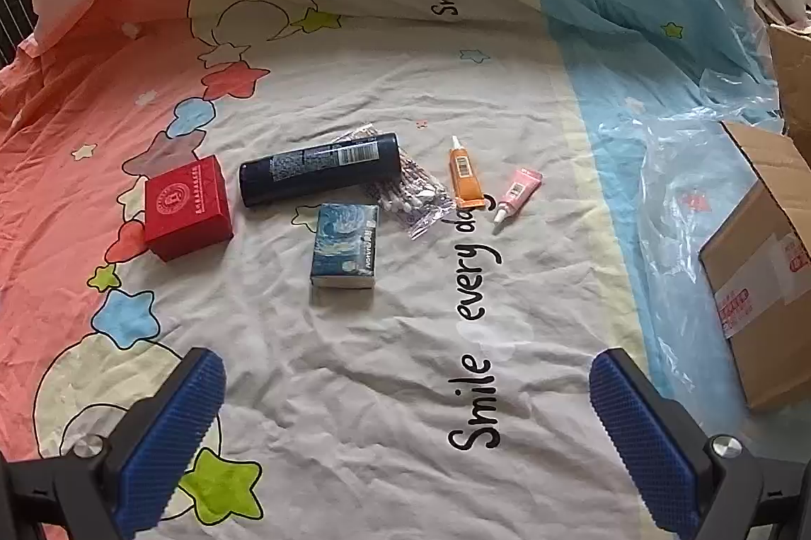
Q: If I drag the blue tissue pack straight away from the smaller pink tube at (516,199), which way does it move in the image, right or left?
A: Left
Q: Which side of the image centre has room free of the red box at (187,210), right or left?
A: Right
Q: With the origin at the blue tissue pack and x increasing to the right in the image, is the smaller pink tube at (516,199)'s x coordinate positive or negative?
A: Positive
